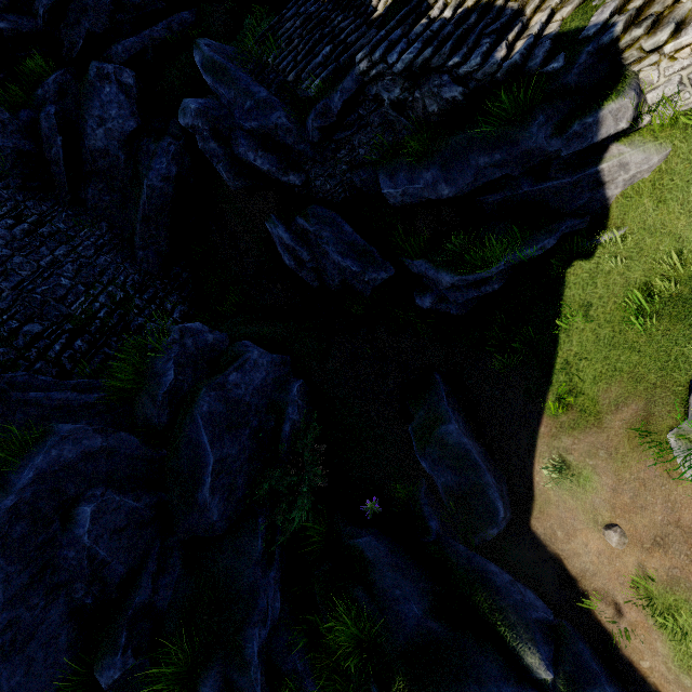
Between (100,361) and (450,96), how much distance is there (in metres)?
11.1

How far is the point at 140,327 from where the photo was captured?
37.6ft

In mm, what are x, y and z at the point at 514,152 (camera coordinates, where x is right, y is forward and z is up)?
(3060, 6297, 3512)

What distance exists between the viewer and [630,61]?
555 centimetres

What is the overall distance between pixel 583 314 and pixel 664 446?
278 cm

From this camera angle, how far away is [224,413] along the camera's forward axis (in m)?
7.30

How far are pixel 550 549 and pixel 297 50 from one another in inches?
538

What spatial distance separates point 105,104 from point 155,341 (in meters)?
9.07

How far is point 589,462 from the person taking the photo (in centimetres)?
584

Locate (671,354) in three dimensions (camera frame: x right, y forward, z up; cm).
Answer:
(492, 523, -12)

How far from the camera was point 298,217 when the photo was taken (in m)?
10.2

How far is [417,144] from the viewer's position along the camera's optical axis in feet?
24.5

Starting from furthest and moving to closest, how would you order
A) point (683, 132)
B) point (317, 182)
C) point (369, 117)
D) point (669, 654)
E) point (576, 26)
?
point (317, 182), point (369, 117), point (576, 26), point (683, 132), point (669, 654)

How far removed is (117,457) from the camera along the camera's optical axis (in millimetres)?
6684

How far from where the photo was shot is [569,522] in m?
6.27

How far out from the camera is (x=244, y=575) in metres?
6.06

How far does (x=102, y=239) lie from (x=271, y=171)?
6684mm

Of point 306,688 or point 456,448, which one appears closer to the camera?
point 306,688

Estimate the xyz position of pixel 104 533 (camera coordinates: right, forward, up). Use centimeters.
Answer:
(-400, 573, -310)

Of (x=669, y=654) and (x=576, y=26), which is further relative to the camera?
(x=576, y=26)

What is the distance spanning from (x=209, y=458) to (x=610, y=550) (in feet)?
23.4

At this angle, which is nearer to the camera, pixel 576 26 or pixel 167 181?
pixel 576 26

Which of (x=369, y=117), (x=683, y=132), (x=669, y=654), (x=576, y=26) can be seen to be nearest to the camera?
(x=669, y=654)
